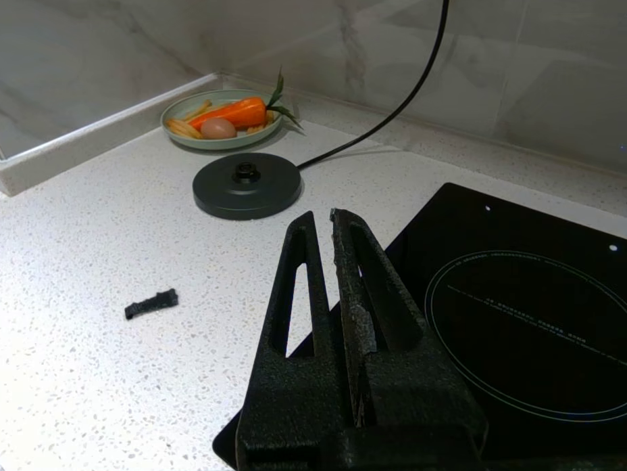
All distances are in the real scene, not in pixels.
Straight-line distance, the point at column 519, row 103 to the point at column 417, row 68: 5.5 in.
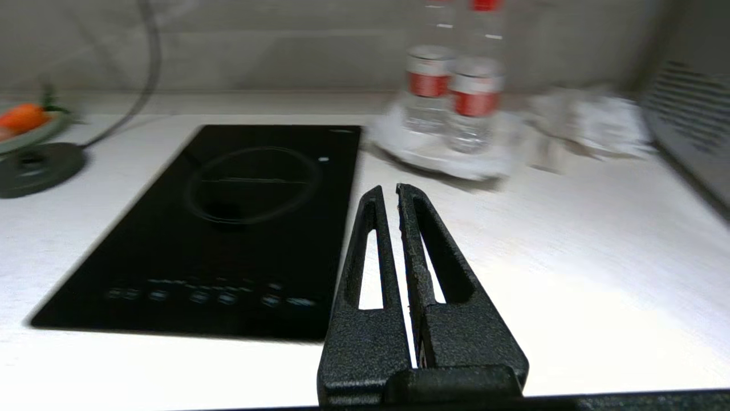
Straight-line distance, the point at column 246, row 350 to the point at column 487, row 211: 13.1 in.
